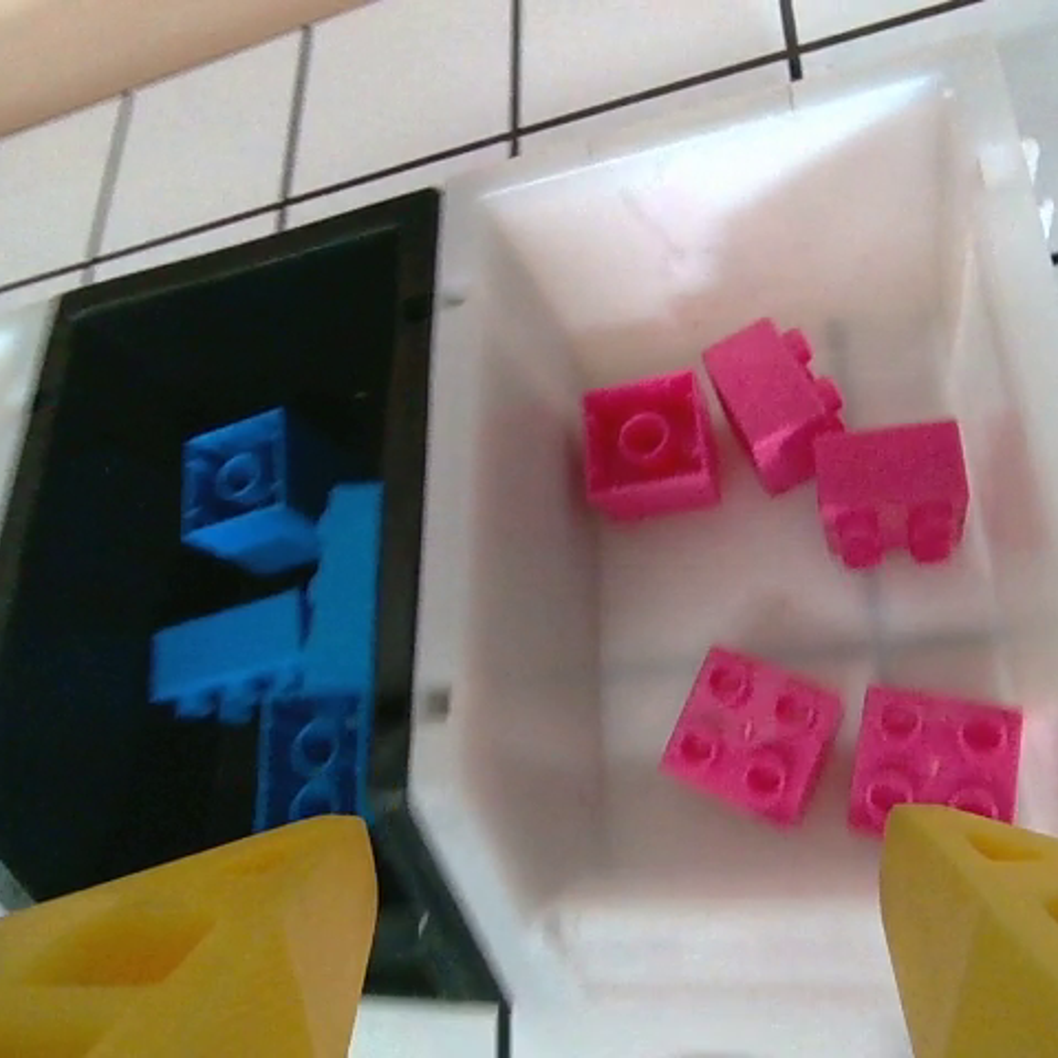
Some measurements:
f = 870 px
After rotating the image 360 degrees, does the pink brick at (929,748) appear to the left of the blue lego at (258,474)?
No.
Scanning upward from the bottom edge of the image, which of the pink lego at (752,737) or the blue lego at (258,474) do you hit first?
The pink lego.
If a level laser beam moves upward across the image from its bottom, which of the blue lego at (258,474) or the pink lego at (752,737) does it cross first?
The pink lego.
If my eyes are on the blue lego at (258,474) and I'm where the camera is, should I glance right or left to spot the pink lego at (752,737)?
Right.
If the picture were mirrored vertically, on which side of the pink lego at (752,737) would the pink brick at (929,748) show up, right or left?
Right.
